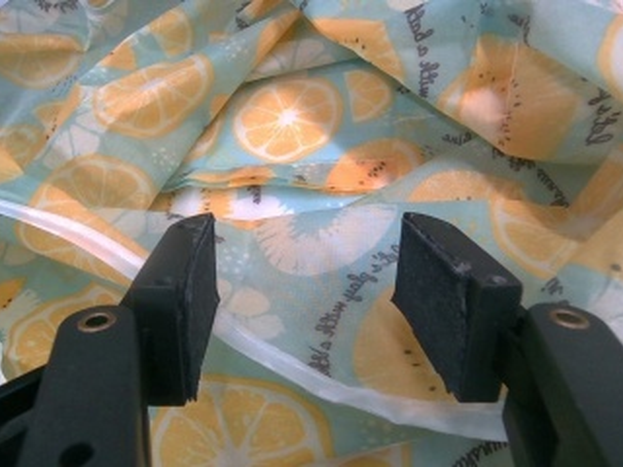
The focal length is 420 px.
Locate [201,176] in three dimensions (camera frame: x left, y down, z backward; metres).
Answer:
(0.047, -0.024, -0.178)

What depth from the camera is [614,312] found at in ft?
0.243

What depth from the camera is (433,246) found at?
0.267 feet

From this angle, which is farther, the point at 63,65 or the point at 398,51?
the point at 63,65

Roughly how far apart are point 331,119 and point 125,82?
90 mm

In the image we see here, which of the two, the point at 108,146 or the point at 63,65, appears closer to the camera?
the point at 108,146

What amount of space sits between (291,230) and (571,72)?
0.296 feet

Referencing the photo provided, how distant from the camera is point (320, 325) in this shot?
0.390 feet

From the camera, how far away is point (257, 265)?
13.5 cm

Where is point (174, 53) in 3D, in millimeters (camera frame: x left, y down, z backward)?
(66, -87, -199)

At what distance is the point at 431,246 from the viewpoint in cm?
8.2

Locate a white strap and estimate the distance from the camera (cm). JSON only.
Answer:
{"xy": [329, 380], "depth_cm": 10.5}

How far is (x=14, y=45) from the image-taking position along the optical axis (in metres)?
0.211

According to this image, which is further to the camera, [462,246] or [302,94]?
[302,94]

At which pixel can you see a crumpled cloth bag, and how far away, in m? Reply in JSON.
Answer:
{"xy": [291, 125], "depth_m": 0.188}

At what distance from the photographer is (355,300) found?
0.398ft

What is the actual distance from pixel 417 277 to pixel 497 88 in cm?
8.2

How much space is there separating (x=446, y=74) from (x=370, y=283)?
7.4 cm

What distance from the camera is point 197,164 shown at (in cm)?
18.2
